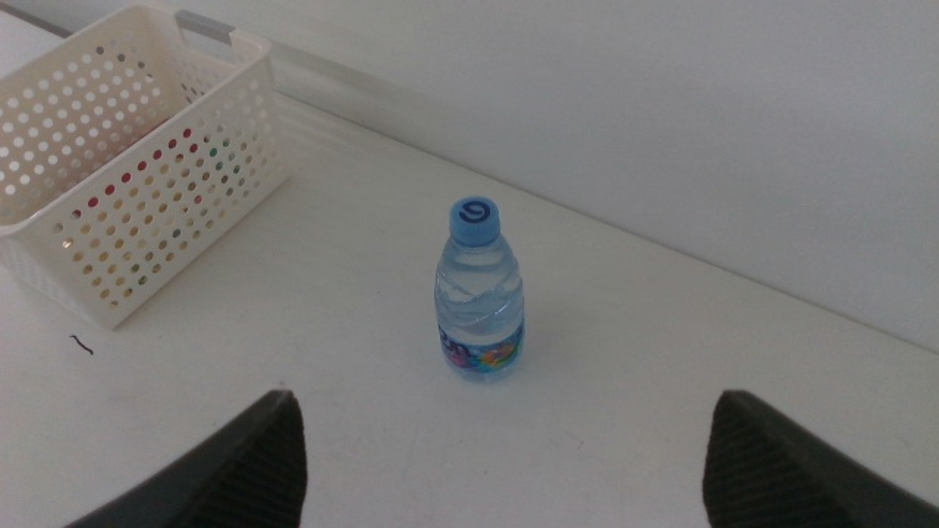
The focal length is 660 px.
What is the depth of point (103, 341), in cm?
56.0
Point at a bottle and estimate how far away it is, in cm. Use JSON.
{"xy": [477, 291], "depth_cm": 44.0}
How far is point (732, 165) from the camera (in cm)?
52.0
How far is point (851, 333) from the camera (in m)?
0.535
